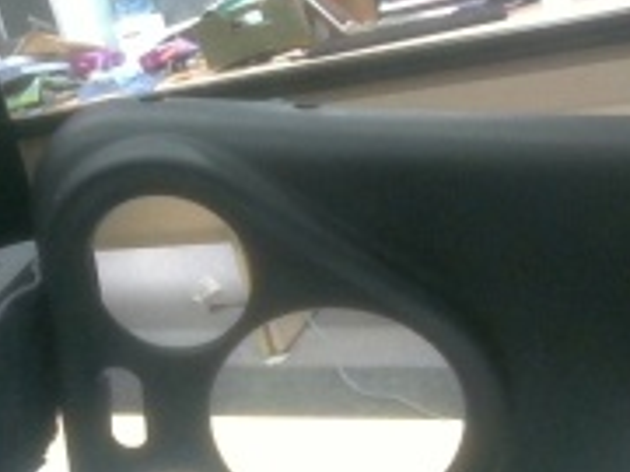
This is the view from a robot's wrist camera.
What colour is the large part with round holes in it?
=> Black
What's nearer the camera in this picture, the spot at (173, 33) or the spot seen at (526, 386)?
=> the spot seen at (526, 386)
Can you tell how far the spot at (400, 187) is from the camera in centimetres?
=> approximately 7.9 cm
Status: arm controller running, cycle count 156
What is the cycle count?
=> 156
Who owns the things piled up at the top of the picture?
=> Can't tell from the photo
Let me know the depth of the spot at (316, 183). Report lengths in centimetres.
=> approximately 7.9 cm
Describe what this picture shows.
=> A dark panel with two large round openings and a smaller slot fills most of the view, with a cluttered surface behind it at the top.
